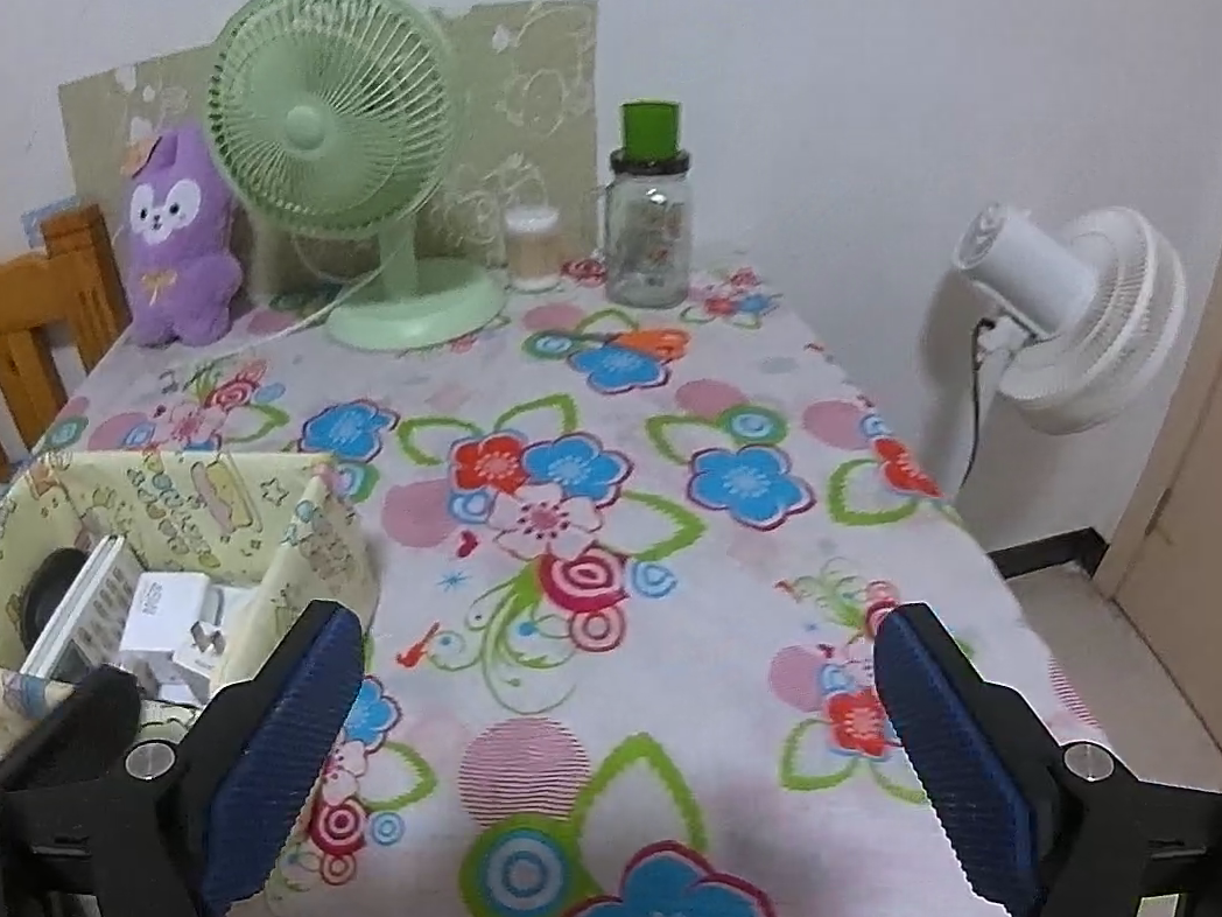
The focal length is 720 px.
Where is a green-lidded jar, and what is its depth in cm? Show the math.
Location: (645, 204)
Opposite edges: (605, 204), (689, 204)
Size in pixels = 689 - 605 = 84 px
Real size ~ 7.5 cm
Depth = focal length * real size / size in pixels = 720 * 7.5 / 84 = 64.3 cm
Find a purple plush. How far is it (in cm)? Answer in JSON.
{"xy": [185, 278], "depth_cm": 59.3}
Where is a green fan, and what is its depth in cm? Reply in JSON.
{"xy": [334, 110], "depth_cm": 44.9}
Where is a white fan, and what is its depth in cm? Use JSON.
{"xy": [1091, 299], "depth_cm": 66.3}
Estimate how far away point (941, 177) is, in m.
0.784
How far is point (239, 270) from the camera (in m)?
0.635
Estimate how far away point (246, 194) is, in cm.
51.0
